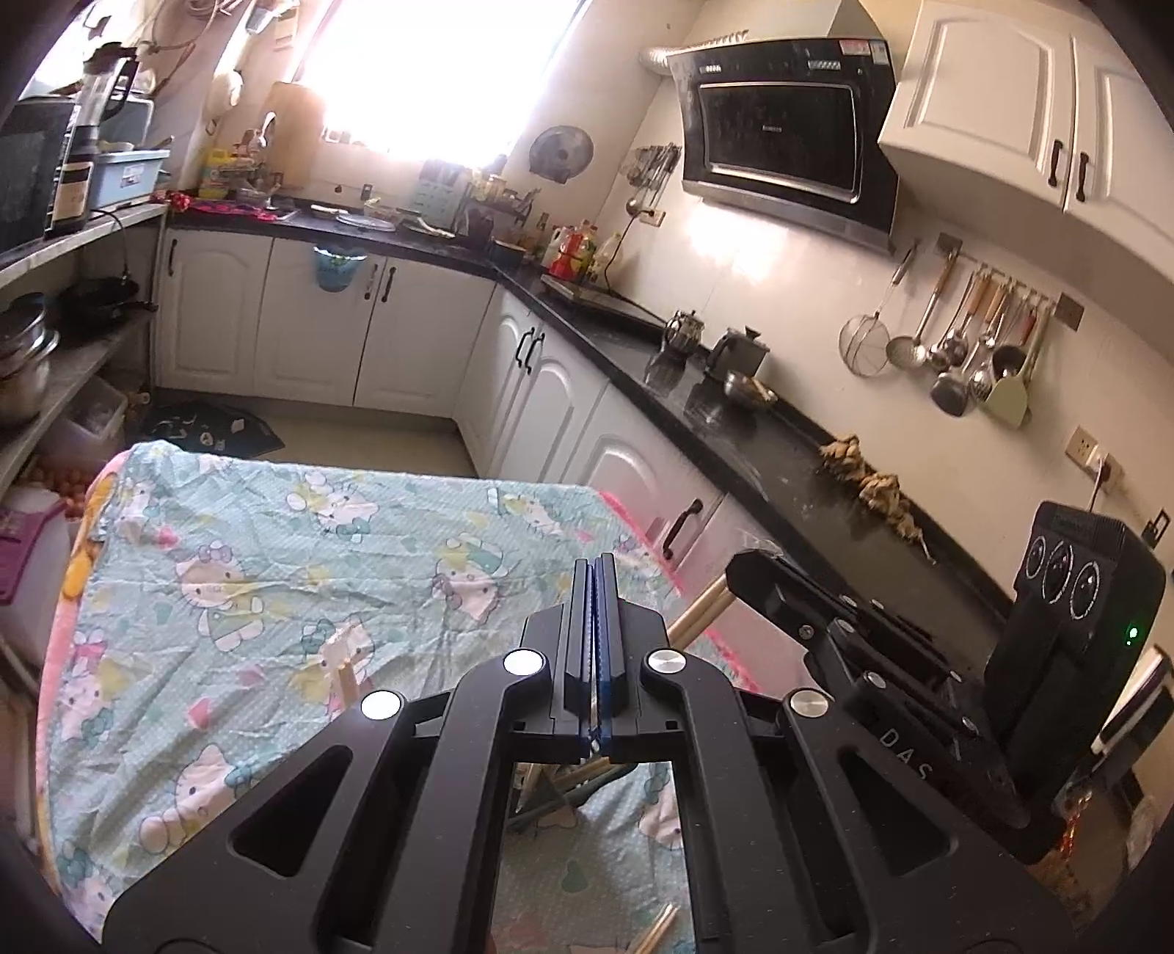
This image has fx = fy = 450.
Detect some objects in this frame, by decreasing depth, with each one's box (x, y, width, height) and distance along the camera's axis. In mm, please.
1. metal kettle: [662, 310, 42, 46]; 1223 mm
2. metal kettle: [705, 327, 65, 53]; 1177 mm
3. blue plastic basket: [313, 246, 54, 47]; 1163 mm
4. metal bowl: [723, 371, 56, 39]; 1009 mm
5. metal ladle: [886, 247, 73, 124]; 878 mm

